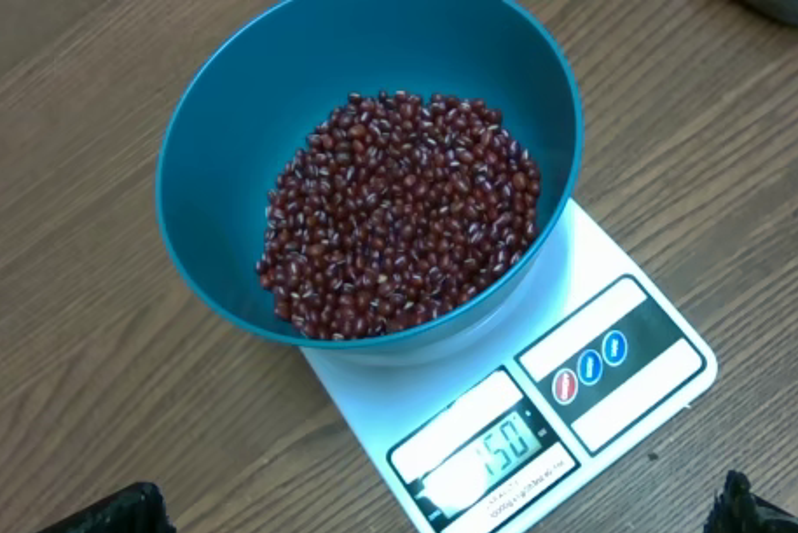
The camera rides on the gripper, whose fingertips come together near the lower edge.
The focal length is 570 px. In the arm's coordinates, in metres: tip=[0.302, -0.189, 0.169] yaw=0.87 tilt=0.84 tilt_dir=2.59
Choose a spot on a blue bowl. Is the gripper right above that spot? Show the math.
Blue bowl: at (323, 49)
Going straight down, the gripper lands at: (505, 531)
Gap right in the image ~ -0.073 m
Gap up in the image ~ 0.207 m
Image right, in the arm's axes = (cos(yaw), sin(yaw)) = (cos(0.87), sin(0.87)) = (0.645, 0.764)
Image up, in the arm's axes = (-sin(yaw), cos(yaw)) = (-0.764, 0.645)
Move = gap right * image right + gap up * image up = -0.073 * (0.645, 0.764) + 0.207 * (-0.764, 0.645) = (-0.205, 0.078) m
New position = tip + move = (0.302, -0.189) + (-0.205, 0.078) = (0.097, -0.111) m
Length of the move = sqrt((-0.205)**2 + 0.078**2) = 0.219 m
Lined up (within 0.02 m)? 0.219 >= 0.02, so no
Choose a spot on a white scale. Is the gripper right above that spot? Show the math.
White scale: at (489, 422)
Going straight down, the gripper lands at: (505, 531)
Gap right in the image ~ -0.005 m
Gap up in the image ~ 0.047 m
Image right, in the arm's axes = (cos(yaw), sin(yaw)) = (cos(0.87), sin(0.87)) = (0.645, 0.764)
Image up, in the arm's axes = (-sin(yaw), cos(yaw)) = (-0.764, 0.645)
Move = gap right * image right + gap up * image up = -0.005 * (0.645, 0.764) + 0.047 * (-0.764, 0.645) = (-0.039, 0.026) m
New position = tip + move = (0.302, -0.189) + (-0.039, 0.026) = (0.263, -0.163) m
Length of the move = sqrt((-0.039)**2 + 0.026**2) = 0.047 m
Lined up (within 0.02 m)? 0.047 >= 0.02, so no
